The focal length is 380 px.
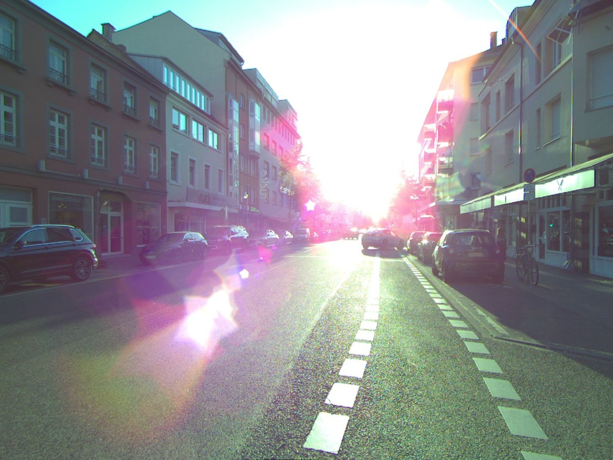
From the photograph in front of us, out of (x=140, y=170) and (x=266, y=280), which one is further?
(x=140, y=170)

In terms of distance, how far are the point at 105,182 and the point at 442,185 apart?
111 ft

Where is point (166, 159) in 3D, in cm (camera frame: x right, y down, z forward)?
(-905, -435, 2394)

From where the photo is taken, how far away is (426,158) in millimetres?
50147

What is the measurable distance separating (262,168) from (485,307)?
3578cm

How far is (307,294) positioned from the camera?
8324 millimetres

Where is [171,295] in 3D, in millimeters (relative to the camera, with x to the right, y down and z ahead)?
(-2849, 1334, 7824)

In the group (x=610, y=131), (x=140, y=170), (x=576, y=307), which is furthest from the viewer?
(x=140, y=170)

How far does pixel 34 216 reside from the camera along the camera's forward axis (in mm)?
14581

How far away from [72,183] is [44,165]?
5.04 feet

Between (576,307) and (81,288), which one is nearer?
(576,307)

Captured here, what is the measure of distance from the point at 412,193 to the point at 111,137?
91.0 ft

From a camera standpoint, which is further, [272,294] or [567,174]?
[567,174]

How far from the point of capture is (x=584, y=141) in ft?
39.7

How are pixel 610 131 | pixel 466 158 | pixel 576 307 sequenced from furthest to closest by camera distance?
pixel 466 158 > pixel 610 131 > pixel 576 307

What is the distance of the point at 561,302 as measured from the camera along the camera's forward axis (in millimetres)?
8303

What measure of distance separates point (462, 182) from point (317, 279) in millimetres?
29286

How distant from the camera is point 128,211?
66.6 feet

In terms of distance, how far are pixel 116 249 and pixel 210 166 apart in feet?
39.8

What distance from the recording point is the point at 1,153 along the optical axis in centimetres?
1317

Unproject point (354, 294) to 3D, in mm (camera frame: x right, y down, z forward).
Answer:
(1097, 1409, 8647)

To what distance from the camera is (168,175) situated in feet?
79.5

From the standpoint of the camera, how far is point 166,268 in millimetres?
13471
